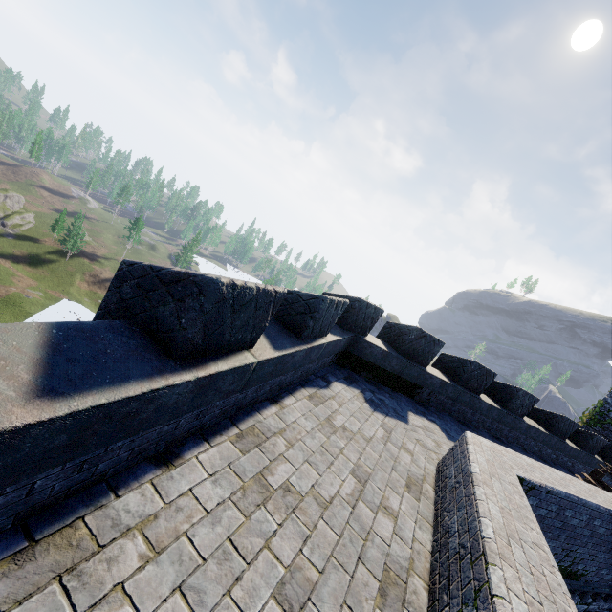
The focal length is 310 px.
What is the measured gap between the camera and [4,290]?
44156 millimetres

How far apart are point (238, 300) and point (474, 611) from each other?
3.57 meters

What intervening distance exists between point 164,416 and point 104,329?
95cm

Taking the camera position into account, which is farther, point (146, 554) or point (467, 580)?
point (467, 580)

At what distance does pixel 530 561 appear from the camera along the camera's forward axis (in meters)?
3.37

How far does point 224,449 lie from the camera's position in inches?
147

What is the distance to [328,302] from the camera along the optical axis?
5.41m

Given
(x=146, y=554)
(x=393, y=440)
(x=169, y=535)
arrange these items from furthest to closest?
(x=393, y=440)
(x=169, y=535)
(x=146, y=554)

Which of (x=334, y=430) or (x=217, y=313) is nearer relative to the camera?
(x=217, y=313)

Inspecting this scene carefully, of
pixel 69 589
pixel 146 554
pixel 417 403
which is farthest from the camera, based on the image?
pixel 417 403

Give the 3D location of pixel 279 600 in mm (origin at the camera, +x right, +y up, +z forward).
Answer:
(-227, -2539, 2643)

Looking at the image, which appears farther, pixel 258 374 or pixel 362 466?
pixel 362 466

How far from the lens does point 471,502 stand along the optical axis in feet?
13.6

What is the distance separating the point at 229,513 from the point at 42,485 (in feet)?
5.41

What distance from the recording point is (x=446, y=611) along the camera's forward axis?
3.09 metres

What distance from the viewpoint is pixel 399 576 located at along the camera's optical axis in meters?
3.56

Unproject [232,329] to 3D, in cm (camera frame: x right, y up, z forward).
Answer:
(-81, -26, 337)

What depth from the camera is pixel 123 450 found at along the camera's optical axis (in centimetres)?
262

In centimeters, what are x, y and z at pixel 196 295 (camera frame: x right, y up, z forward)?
(-100, 10, 278)

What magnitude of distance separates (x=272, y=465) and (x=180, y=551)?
5.13 ft

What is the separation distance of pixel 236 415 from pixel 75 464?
233cm

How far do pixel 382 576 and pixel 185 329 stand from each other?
11.3 feet

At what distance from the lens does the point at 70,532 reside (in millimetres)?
2256
